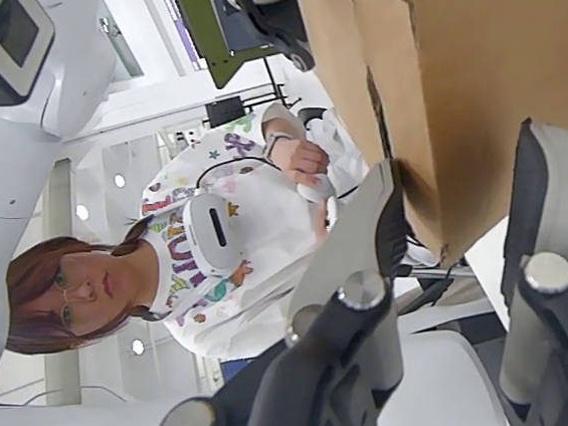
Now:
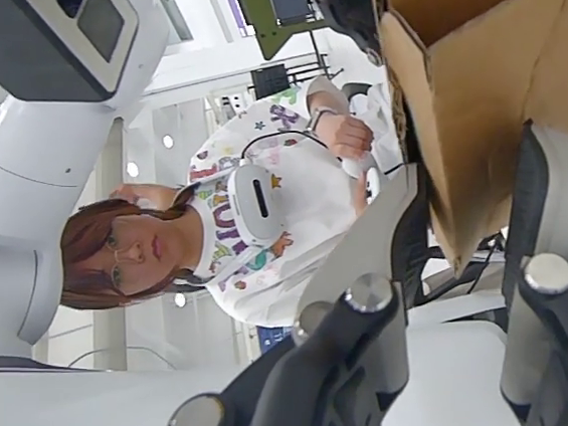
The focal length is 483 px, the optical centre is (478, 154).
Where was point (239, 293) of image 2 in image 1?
[199, 327]
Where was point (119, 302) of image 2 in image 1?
[70, 344]
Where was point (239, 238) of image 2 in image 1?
[197, 270]
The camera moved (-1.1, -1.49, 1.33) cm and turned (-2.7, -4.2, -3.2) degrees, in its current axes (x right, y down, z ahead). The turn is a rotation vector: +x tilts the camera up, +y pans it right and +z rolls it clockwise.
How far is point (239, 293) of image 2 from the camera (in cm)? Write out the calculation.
Match in image 1: (199, 327)
Lens distortion: too large to triangulate
Depth by eye ≈ 88.4 cm
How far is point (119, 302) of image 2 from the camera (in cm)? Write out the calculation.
Match in image 1: (70, 344)
Lens distortion: too large to triangulate
Depth by eye ≈ 78.3 cm
